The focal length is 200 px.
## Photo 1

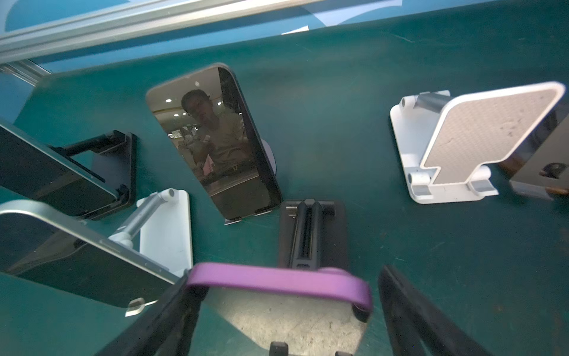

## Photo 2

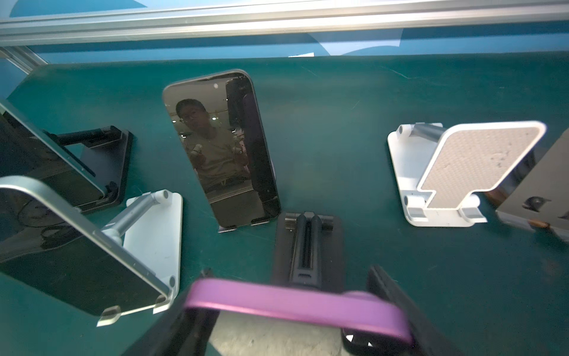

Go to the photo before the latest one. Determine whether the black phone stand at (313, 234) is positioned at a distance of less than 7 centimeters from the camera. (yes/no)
No
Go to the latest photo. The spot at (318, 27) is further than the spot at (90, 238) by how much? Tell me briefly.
Roughly 14.9 centimeters.
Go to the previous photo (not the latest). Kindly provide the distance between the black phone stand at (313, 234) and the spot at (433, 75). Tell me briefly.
About 24.0 centimeters apart.
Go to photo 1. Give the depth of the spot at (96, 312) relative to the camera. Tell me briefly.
The spot at (96, 312) sits about 23.2 centimeters away.
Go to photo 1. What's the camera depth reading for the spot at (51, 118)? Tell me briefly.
I'd estimate 38.3 centimeters.
